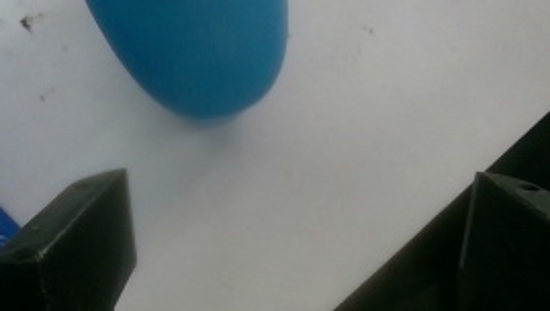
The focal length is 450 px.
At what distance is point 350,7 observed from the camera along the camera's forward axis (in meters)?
0.281

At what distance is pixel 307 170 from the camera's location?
28.3 cm

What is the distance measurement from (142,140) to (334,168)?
0.397 feet

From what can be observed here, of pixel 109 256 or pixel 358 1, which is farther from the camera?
pixel 358 1

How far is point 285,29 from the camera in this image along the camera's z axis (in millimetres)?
128

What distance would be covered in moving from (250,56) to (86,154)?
18.1cm

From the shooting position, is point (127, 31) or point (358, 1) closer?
point (127, 31)

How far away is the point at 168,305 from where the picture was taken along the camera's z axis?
0.900ft

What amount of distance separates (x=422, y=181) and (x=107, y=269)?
0.243m

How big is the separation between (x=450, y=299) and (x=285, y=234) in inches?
9.19

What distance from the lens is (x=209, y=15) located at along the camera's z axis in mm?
103

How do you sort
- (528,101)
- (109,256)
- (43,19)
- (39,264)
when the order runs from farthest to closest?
1. (528,101)
2. (43,19)
3. (109,256)
4. (39,264)

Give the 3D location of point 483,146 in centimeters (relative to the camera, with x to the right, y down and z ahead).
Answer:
(13.8, -0.6, 30.0)

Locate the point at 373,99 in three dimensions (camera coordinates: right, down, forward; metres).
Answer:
(0.062, -0.035, 0.287)

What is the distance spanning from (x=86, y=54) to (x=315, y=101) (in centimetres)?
14.0

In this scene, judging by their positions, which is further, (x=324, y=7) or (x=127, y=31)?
(x=324, y=7)

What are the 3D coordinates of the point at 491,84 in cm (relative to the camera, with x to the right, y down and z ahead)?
(14.1, -4.6, 29.8)

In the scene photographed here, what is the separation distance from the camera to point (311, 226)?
286mm

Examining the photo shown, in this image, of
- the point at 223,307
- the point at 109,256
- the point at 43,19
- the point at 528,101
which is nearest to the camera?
the point at 109,256

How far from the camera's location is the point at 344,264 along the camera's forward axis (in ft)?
0.952

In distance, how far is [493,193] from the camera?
3.72 inches

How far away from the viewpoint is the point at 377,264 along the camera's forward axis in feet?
0.963
